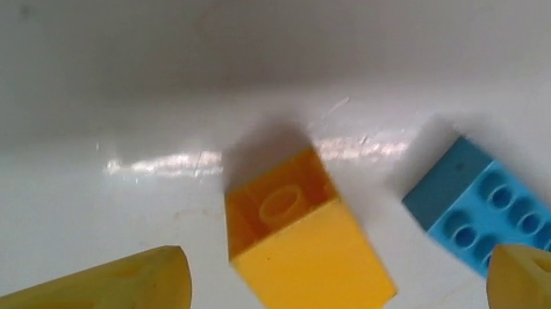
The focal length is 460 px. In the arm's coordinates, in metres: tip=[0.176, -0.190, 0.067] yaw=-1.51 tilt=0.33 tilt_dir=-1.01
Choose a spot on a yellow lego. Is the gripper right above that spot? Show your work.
Yellow lego: at (300, 250)
Going straight down, the gripper lands at: (315, 220)
Offset right in the picture ≈ -0.003 m
Offset up in the picture ≈ -0.008 m
Picture right, in the arm's axes = (cos(yaw), sin(yaw)) = (cos(-1.51), sin(-1.51)) = (0.061, -0.998)
Picture up, in the arm's axes = (-sin(yaw), cos(yaw)) = (0.998, 0.061)
Move = offset right × picture right + offset up × picture up = -0.003 × (0.061, -0.998) + (-0.008) × (0.998, 0.061) = (-0.008, 0.003) m
New position = tip + move = (0.176, -0.190) + (-0.008, 0.003) = (0.168, -0.187) m
Distance to move = √((-0.008)² + 0.003²) = 0.009 m
Lined up (within 0.02 m)? 0.009 < 0.02, so yes
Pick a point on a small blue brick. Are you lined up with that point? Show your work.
Small blue brick: at (467, 203)
Going straight down, the gripper lands at: (315, 220)
Offset right in the picture ≈ 0.050 m
Offset up in the picture ≈ -0.011 m (measured parallel to the ground, though from here the point appears above the landing spot)
Picture right, in the arm's axes = (cos(yaw), sin(yaw)) = (cos(-1.51), sin(-1.51)) = (0.061, -0.998)
Picture up, in the arm's axes = (-sin(yaw), cos(yaw)) = (0.998, 0.061)
Move = offset right × picture right + offset up × picture up = 0.050 × (0.061, -0.998) + (-0.011) × (0.998, 0.061) = (-0.008, -0.051) m
New position = tip + move = (0.176, -0.190) + (-0.008, -0.051) = (0.168, -0.241) m
Distance to move = √((-0.008)² + (-0.051)²) = 0.052 m
Lined up (within 0.02 m)? 0.052 ≥ 0.02, so no
